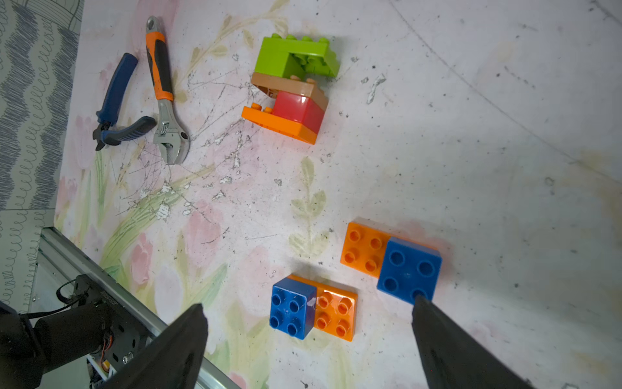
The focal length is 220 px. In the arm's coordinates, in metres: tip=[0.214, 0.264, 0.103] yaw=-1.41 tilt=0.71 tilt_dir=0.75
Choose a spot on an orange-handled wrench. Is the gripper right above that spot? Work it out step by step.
Orange-handled wrench: at (164, 94)
Where the gripper would land: (354, 271)
Offset right in the picture: about -0.239 m
Offset up in the picture: about 0.183 m
Picture right, in the arm's axes = (cos(yaw), sin(yaw)) = (cos(-1.41), sin(-1.41)) = (0.160, -0.987)
Picture up, in the arm's axes = (-sin(yaw), cos(yaw)) = (0.987, 0.160)
Move = offset right * picture right + offset up * picture up = -0.239 * (0.160, -0.987) + 0.183 * (0.987, 0.160) = (0.142, 0.265) m
Target = tip + move = (0.214, 0.264) + (0.142, 0.265) = (0.356, 0.529) m
Length of the move = sqrt(0.142^2 + 0.265^2) = 0.301 m
Lined up (within 0.02 m)? 0.301 >= 0.02, so no
